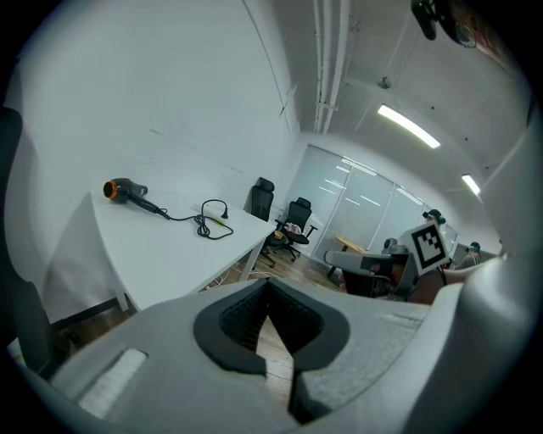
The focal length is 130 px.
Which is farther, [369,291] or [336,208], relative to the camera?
[336,208]

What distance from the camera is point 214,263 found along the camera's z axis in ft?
1.01

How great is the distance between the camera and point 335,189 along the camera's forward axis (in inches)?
103.55

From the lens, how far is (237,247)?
444mm

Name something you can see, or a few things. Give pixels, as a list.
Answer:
- dryer [123, 190]

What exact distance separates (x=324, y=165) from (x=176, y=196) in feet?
9.38

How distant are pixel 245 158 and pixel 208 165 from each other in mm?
515

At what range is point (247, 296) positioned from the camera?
0.244ft

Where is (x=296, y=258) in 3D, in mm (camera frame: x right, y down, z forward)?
(547, 893, 2504)

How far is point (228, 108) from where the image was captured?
2.473 feet

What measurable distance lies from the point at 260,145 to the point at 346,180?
2.15 metres

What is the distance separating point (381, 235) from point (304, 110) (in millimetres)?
3313

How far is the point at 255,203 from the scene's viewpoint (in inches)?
71.30

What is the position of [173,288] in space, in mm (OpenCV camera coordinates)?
(-175, 134, 182)

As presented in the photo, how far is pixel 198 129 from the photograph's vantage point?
0.64m

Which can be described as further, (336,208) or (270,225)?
(336,208)

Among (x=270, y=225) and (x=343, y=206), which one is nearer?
(x=270, y=225)

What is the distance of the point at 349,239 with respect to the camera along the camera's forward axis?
2.59 metres
